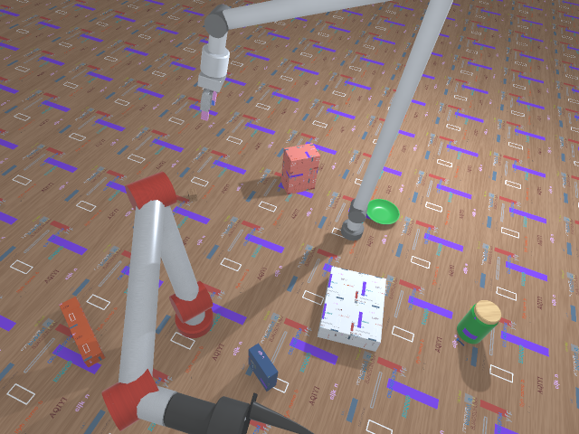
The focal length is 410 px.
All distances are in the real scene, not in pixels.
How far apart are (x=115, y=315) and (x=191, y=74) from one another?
1.199 metres

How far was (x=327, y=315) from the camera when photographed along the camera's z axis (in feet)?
3.463

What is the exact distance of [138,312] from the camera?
2.413ft

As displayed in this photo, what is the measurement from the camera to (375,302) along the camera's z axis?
109.2 centimetres

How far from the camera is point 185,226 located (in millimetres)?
1281

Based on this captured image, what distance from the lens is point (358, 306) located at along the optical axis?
108.0 centimetres

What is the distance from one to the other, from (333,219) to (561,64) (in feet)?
5.875

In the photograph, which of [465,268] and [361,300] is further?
[465,268]

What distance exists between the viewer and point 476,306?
1028mm

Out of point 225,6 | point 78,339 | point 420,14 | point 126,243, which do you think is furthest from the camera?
point 420,14

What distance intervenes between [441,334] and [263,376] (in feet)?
1.651

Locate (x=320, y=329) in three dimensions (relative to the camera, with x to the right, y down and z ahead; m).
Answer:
(0.079, 0.285, 1.039)

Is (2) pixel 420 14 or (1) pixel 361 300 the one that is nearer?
(1) pixel 361 300

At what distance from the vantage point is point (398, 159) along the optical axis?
157.9 centimetres

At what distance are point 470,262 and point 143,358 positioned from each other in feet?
3.275

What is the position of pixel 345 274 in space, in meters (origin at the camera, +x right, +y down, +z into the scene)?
(0.155, 0.160, 1.143)

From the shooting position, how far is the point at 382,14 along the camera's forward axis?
2.465 m
